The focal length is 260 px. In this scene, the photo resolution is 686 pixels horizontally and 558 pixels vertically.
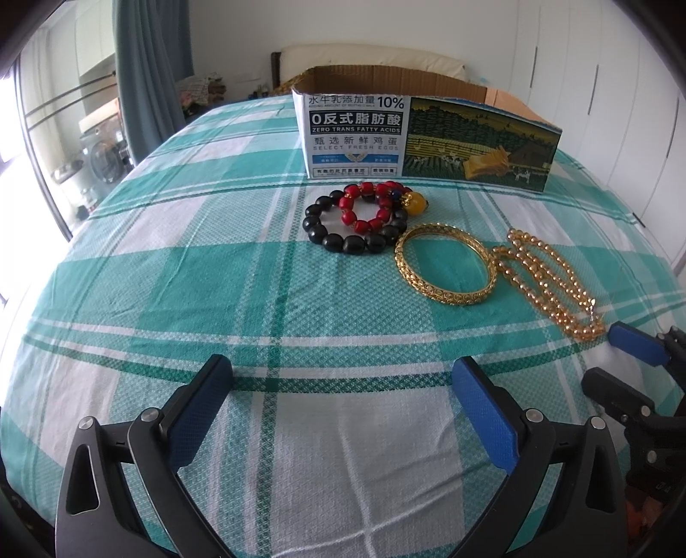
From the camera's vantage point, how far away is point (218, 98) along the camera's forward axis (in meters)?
1.75

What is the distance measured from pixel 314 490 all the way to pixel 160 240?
0.20 meters

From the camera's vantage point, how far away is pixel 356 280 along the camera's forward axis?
0.484 ft

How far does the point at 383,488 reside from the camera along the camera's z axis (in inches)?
3.10

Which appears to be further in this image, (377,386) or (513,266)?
(513,266)

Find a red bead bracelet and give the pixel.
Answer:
(365,206)

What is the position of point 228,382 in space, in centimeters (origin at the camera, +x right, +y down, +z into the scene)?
(-4.9, 4.3, 10.3)

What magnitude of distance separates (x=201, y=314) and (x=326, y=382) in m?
0.08

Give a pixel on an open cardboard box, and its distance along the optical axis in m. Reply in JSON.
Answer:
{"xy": [428, 137], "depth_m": 0.197}

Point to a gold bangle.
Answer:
(446, 266)

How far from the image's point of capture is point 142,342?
0.12 m

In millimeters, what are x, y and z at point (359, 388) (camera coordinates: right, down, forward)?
(8, 45, 108)

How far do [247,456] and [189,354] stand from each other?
0.194ft

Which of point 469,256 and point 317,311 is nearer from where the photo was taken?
point 317,311

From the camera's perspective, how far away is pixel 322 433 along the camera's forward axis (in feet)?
0.31

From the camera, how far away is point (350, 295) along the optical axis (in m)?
0.14

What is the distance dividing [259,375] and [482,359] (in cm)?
10.7

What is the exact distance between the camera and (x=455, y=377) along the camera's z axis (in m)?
0.10

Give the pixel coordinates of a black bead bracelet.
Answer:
(343, 242)

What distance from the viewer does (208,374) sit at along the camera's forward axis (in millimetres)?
89

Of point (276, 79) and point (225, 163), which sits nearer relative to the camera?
point (225, 163)

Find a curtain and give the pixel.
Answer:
(150,77)

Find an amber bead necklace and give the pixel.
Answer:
(553,283)
